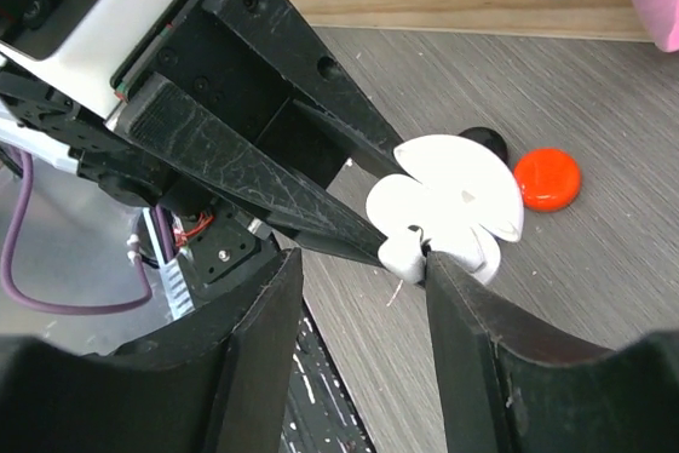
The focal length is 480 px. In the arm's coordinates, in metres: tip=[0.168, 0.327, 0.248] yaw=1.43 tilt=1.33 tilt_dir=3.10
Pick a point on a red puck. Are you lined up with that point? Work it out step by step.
Red puck: at (548, 178)
Where the gripper would land if it went straight down: (487, 353)
Error right in the image ≈ 0.062 m
Error up in the image ≈ 0.119 m
Image right, in the arm's axes = (cos(yaw), sin(yaw)) = (cos(1.43), sin(1.43)) = (0.140, 0.990)
Image up, in the arm's axes = (-sin(yaw), cos(yaw)) = (-0.990, 0.140)
Move = error right * image right + error up * image up = 0.062 * (0.140, 0.990) + 0.119 * (-0.990, 0.140) = (-0.109, 0.078) m
New position = tip + move = (0.168, 0.327) + (-0.109, 0.078) = (0.059, 0.405) m
Length of the move = sqrt((-0.109)^2 + 0.078^2) = 0.134 m
Lined up (within 0.02 m)? 0.134 >= 0.02, so no
